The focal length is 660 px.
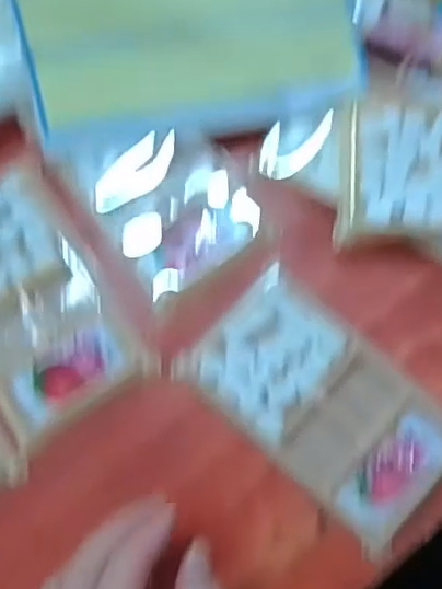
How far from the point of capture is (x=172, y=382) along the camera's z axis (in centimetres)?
34.6

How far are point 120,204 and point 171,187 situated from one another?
0.093 ft

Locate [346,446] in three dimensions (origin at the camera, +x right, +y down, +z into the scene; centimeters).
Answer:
(6.2, 7.5, 32.3)

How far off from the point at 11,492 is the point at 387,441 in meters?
0.188

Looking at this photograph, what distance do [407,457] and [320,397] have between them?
5.1 cm

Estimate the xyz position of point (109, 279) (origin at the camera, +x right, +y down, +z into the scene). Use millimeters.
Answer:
(-58, -8, 354)

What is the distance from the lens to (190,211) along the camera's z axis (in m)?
0.360

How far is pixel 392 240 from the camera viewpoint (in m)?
0.334

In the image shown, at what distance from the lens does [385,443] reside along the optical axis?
321 mm

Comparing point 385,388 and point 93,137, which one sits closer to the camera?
point 385,388

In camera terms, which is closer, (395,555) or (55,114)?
(395,555)

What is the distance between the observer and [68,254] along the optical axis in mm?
358

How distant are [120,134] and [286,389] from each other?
0.536 feet

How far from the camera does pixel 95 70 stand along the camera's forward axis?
35.8cm

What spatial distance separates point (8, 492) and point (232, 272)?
6.18 inches

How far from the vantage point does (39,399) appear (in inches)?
13.51

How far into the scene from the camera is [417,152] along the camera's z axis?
335 millimetres

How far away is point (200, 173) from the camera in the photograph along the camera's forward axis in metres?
0.362

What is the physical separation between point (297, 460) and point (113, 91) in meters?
0.217

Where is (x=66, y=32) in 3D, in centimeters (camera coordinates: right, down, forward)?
(-8.0, -13.6, 35.1)
